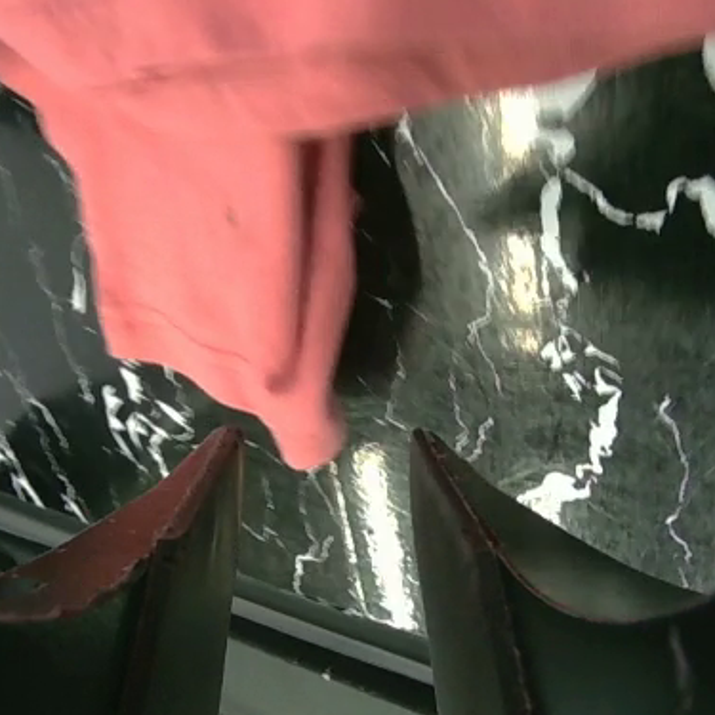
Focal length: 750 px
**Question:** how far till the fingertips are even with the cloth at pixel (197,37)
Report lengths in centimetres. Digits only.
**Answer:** 6.5

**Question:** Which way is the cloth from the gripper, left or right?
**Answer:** left

